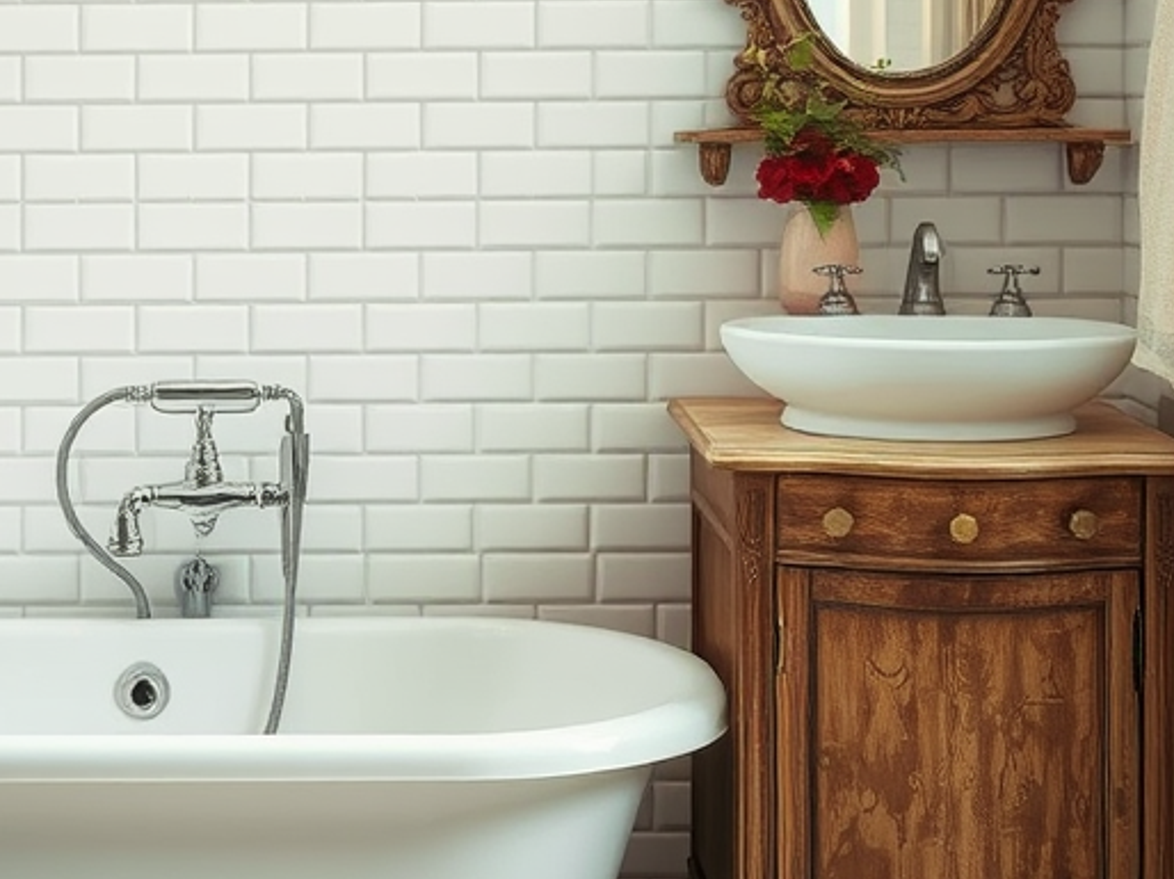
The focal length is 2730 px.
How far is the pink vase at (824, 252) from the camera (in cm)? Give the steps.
Opposite edges: (799, 203), (799, 314)
Real size ≈ 17.4 cm
Size in pixels = 314 − 203 = 111 px
Distance from the camera = focal length × real size ÷ size in pixels = 2730 × 17.4 ÷ 111 = 427.9 cm
